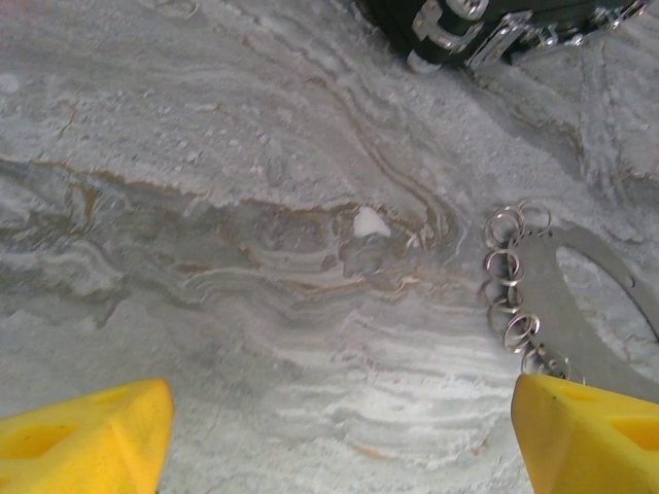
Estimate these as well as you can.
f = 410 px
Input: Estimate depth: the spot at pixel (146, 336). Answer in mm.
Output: About 165mm.
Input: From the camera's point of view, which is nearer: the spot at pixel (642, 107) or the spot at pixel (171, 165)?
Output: That would be the spot at pixel (171, 165).
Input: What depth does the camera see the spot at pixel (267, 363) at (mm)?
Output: Estimated at 179mm.
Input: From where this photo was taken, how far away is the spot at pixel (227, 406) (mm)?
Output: Approximately 168mm.
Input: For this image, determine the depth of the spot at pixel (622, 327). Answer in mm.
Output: Around 264mm.
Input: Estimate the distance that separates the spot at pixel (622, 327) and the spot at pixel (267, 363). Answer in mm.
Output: It comes to 236mm.
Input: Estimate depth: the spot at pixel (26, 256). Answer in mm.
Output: The spot at pixel (26, 256) sits about 159mm away.
